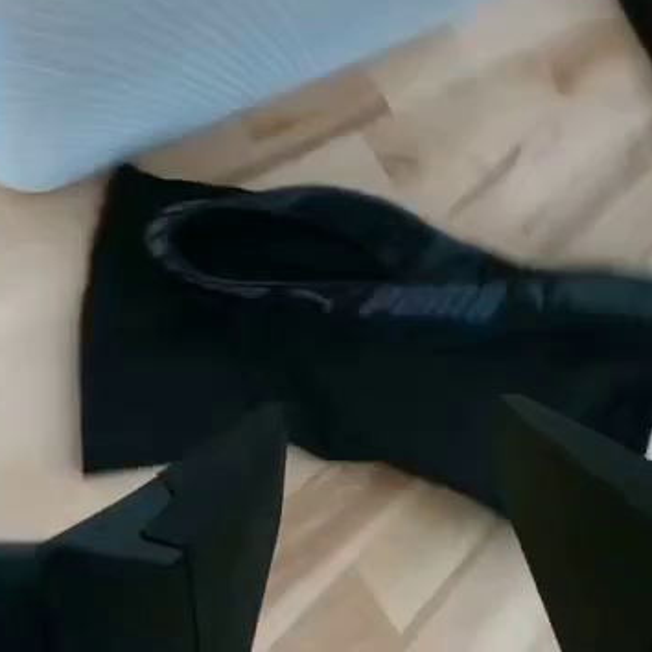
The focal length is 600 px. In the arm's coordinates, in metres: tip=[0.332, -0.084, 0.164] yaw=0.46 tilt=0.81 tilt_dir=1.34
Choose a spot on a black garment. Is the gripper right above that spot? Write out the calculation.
Black garment: pixel (290, 295)
Going straight down, the gripper lands at: (130, 457)
Gap right in the picture ≈ 0.065 m
Gap up in the picture ≈ 0.076 m
Picture right, in the arm's axes = (cos(yaw), sin(yaw)) = (cos(0.46), sin(0.46)) = (0.896, 0.444)
Picture up, in the arm's axes = (-sin(yaw), cos(yaw)) = (-0.444, 0.896)
Move = gap right × picture right + gap up × picture up = 0.065 × (0.896, 0.444) + 0.076 × (-0.444, 0.896) = (0.024, 0.097) m
New position = tip + move = (0.332, -0.084) + (0.024, 0.097) = (0.356, 0.013) m
Distance to move = √(0.024² + 0.097²) = 0.100 m
Lined up (within 0.02 m)? 0.100 ≥ 0.02, so no
